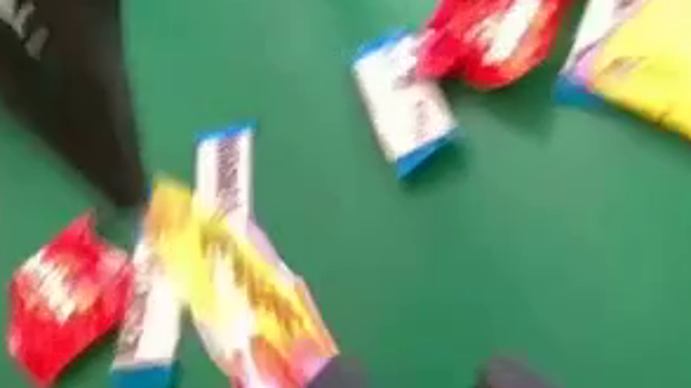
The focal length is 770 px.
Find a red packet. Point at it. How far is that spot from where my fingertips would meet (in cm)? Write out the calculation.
Where the fingertips would meet: at (428, 386), depth ≈ 10.9 cm
Red packet: at (71, 281), depth ≈ 38.1 cm
Forward = object depth − fingertip depth = 38.1 − 10.9 = 27.2 cm
Right of the fingertips ≈ -15.2 cm
Down from the fingertips ≈ -0.6 cm
Straight-line distance = √(forward² + right² + down²) = √(27.2² + (-15.2)² + (-0.6)²) = 31.2 cm
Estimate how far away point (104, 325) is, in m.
0.364
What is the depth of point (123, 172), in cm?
19.1
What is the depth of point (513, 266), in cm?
30.2
